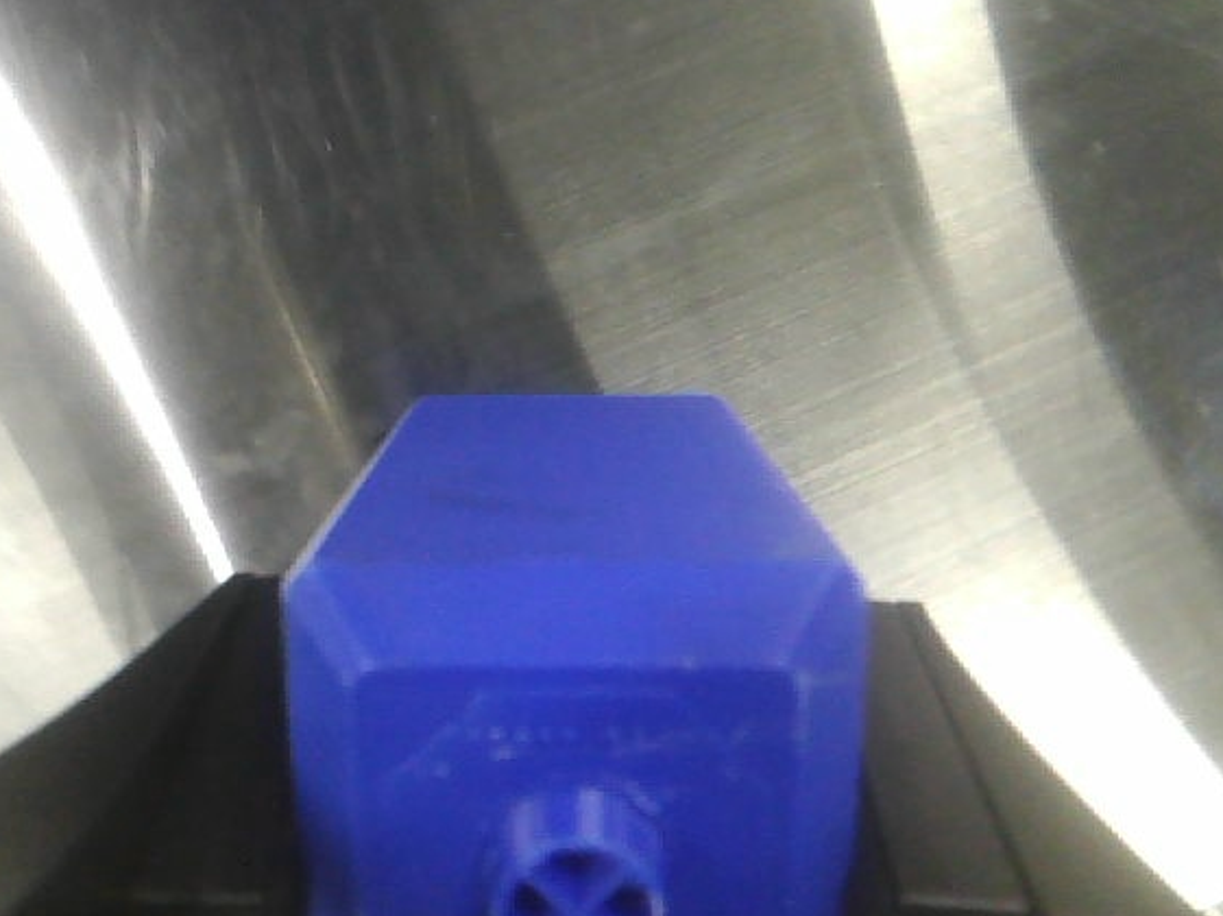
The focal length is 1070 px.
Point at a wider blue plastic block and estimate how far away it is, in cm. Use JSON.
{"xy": [576, 622], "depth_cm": 7.9}
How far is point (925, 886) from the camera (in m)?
0.069
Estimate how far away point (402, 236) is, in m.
0.210
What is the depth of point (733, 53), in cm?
21.5
